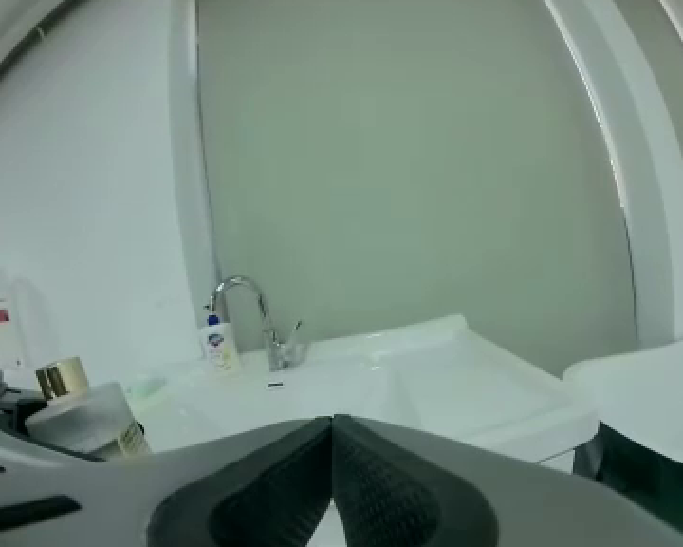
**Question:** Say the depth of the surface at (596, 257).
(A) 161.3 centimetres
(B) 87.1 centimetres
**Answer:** B

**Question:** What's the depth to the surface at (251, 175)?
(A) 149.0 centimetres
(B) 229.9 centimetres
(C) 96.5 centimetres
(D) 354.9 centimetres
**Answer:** C

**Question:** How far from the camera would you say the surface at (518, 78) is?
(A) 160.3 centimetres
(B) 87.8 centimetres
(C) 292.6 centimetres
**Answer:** B

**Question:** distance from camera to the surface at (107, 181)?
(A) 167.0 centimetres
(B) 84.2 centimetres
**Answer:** B

